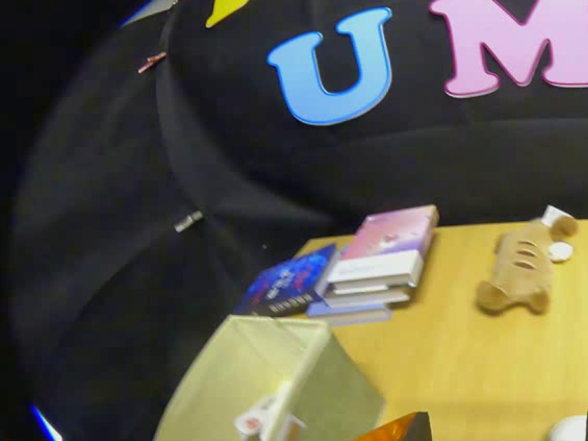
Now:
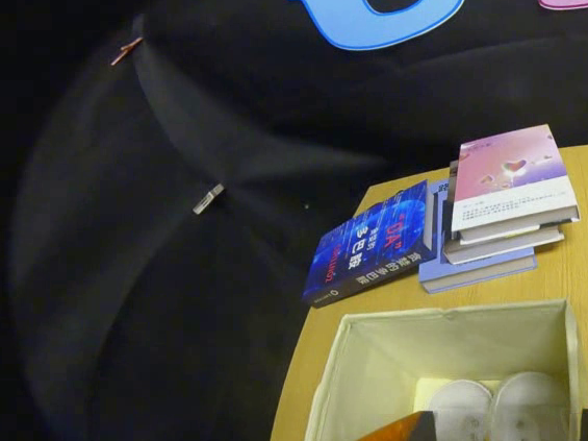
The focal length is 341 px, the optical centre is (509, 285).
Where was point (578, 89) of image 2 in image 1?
[474, 172]
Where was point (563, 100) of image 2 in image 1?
[461, 181]
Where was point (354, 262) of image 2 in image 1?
[271, 294]
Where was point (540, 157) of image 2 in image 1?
[409, 234]
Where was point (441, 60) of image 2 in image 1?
[369, 141]
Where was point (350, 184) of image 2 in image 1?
[298, 234]
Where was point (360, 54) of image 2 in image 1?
[312, 127]
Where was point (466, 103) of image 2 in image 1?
[386, 179]
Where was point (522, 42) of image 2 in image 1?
[431, 129]
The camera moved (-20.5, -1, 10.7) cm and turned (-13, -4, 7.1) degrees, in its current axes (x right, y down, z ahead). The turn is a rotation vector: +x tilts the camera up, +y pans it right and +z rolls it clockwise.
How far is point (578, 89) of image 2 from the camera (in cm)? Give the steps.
Match in image 1: (474, 172)
Lens distortion: too large to triangulate
Depth by eye ≈ 53.7 cm
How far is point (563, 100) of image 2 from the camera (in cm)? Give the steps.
Match in image 1: (461, 181)
Lens distortion: too large to triangulate
Depth by eye ≈ 56.2 cm
